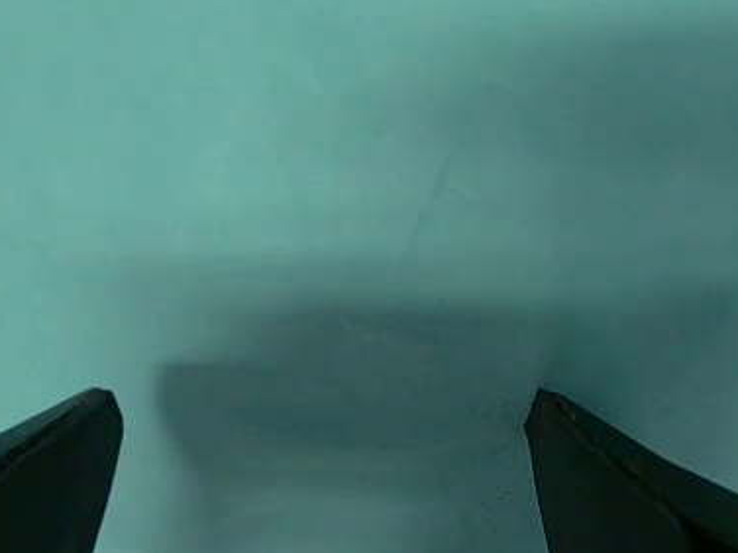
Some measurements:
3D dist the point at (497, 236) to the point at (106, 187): 8 cm
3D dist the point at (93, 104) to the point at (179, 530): 9 cm
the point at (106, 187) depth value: 15 cm
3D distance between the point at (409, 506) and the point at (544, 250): 6 cm
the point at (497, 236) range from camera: 14 cm
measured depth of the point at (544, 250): 14 cm
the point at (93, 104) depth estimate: 15 cm
